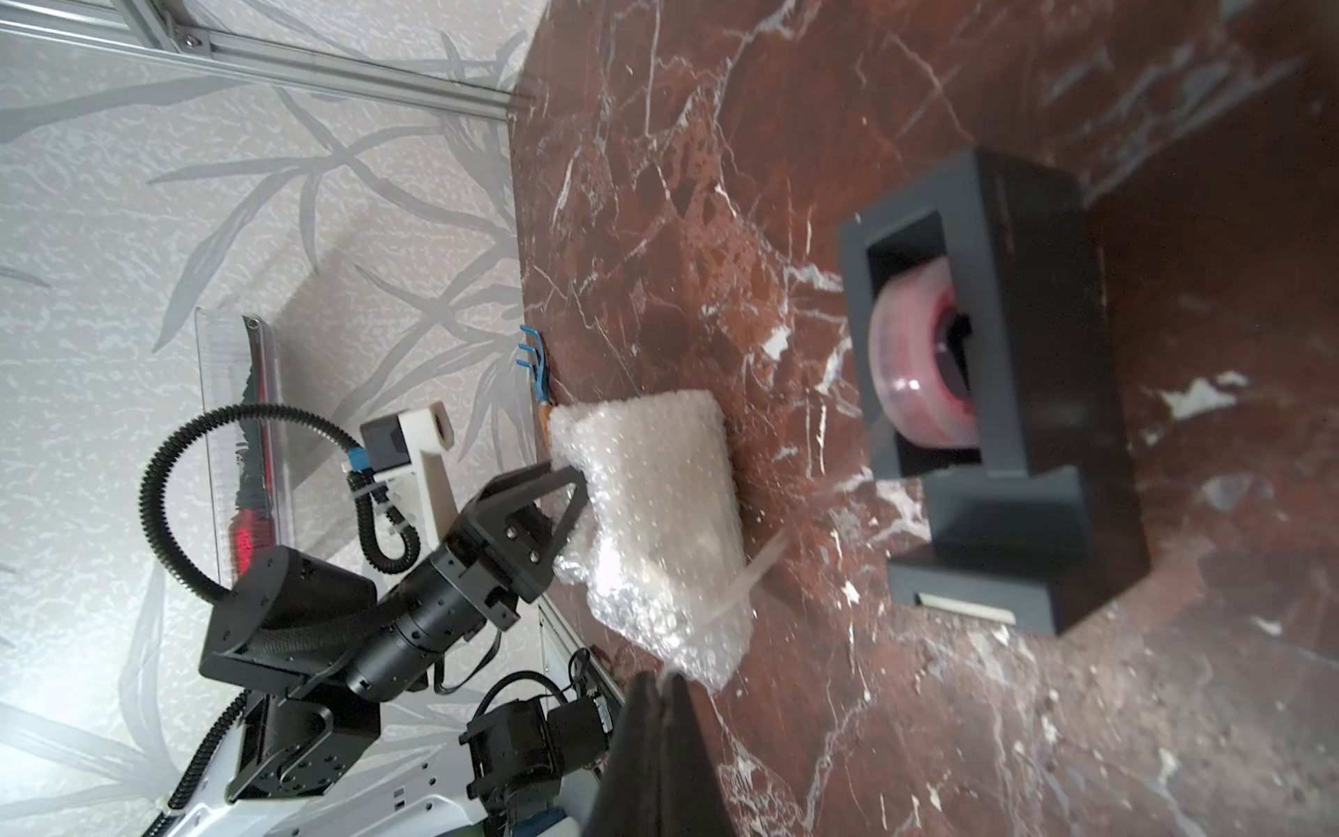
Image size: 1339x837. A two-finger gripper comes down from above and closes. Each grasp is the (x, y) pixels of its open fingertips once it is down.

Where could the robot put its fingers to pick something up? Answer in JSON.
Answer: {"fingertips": [[844, 357], [1153, 495]]}

